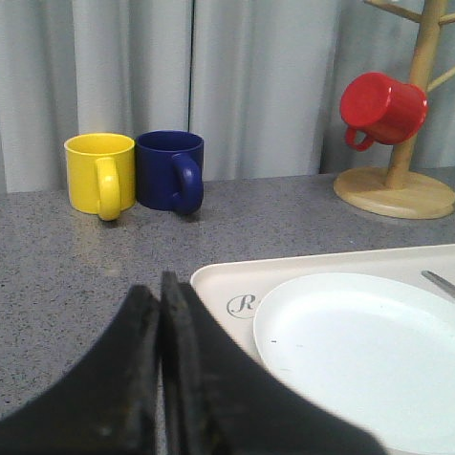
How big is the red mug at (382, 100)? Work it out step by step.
Real span ≈ 8.4 cm
Edges: (377, 73), (390, 143)
Apparent span = √((390 − 377)² + (143 − 73)²) = 71 px
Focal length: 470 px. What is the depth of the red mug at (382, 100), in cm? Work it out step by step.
Depth = focal length × real span ÷ apparent span = 470 × 8.4 ÷ 71 = 55.6 cm
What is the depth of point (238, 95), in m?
0.649
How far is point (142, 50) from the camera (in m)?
0.618
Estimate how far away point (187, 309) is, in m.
0.102
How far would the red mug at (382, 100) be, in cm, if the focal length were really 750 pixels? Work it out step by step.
Depth = focal length × real span ÷ apparent span = 750 × 8.4 ÷ 71 = 88.7 cm
